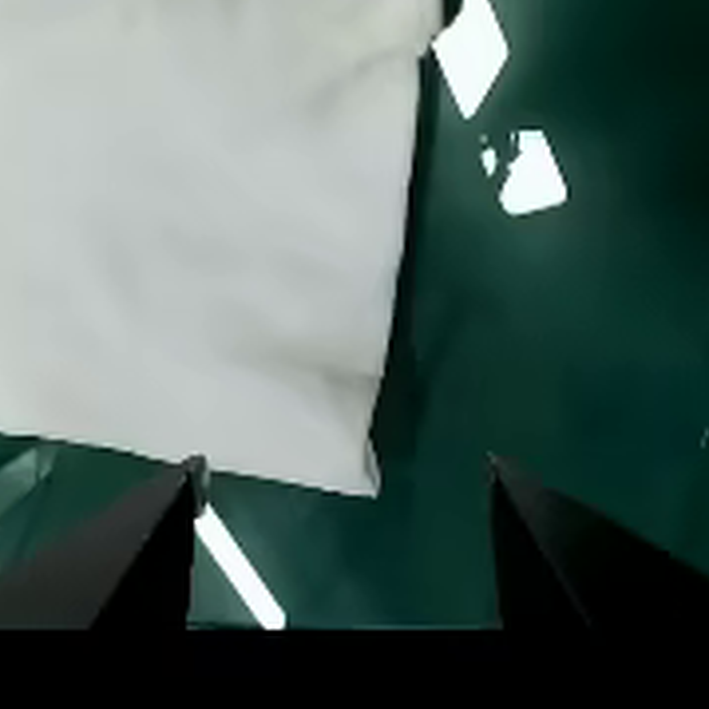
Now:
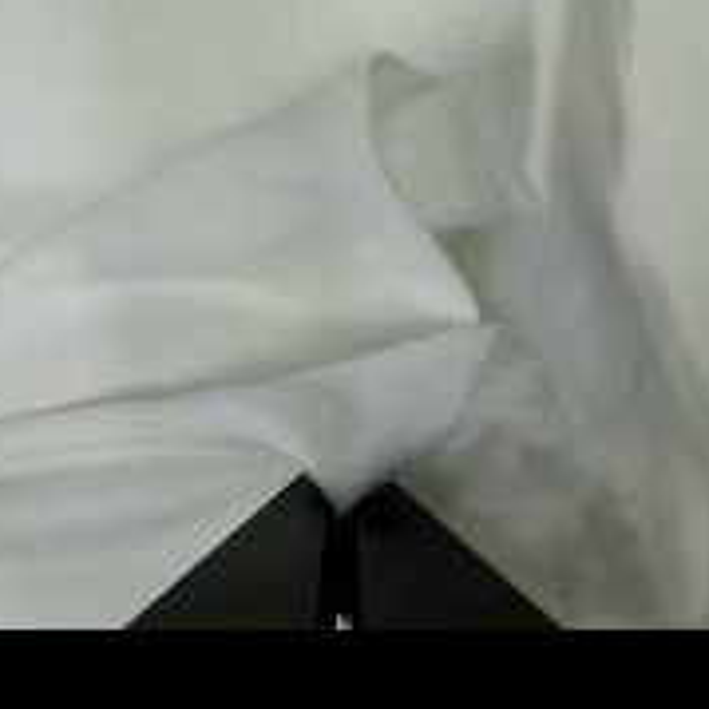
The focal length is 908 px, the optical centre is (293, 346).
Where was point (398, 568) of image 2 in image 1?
on the gripper
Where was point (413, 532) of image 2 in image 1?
on the gripper
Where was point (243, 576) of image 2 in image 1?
on the gripper
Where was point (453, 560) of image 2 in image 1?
on the gripper
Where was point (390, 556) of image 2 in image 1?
on the gripper
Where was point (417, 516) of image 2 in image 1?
on the gripper
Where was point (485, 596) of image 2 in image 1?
on the gripper
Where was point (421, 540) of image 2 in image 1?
on the gripper
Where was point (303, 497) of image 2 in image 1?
on the gripper
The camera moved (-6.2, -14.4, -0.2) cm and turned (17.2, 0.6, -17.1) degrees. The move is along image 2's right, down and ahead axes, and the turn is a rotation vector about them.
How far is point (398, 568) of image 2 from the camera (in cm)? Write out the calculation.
Same point in image 1: it moves with the camera, so can't triangulate
Depth ≈ 12.3 cm
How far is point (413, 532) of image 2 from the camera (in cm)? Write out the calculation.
Same point in image 1: it moves with the camera, so can't triangulate
Depth ≈ 13.2 cm
